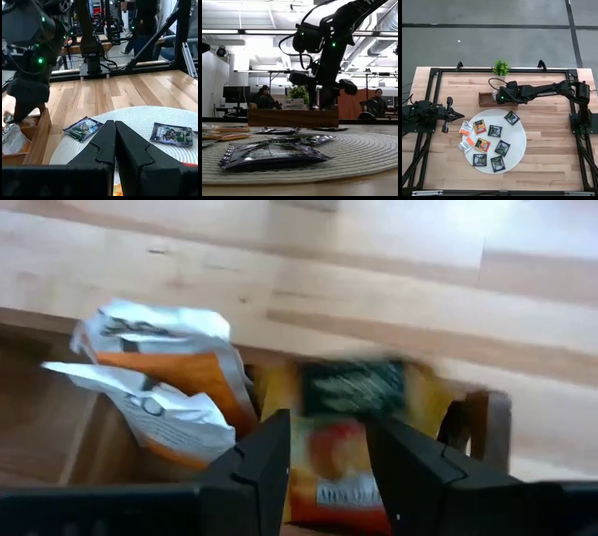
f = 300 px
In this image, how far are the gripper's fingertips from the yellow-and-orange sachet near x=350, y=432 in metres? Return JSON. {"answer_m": 0.010}
